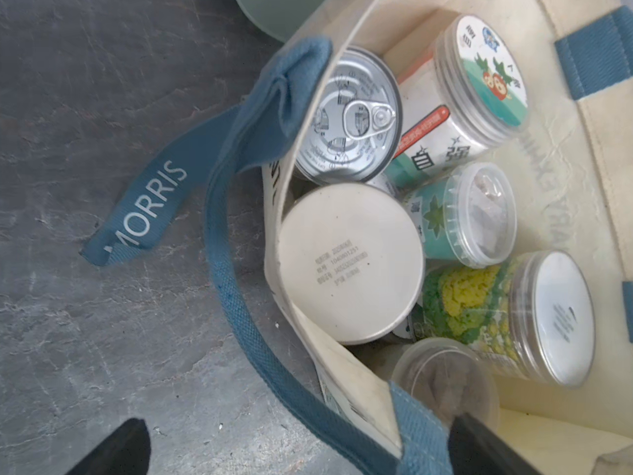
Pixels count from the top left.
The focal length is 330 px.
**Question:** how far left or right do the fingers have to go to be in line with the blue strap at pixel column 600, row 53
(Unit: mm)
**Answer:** Right 186 mm.

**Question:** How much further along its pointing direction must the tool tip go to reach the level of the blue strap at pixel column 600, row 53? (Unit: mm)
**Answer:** 168 mm.

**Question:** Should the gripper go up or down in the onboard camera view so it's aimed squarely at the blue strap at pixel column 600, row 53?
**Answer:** Up.

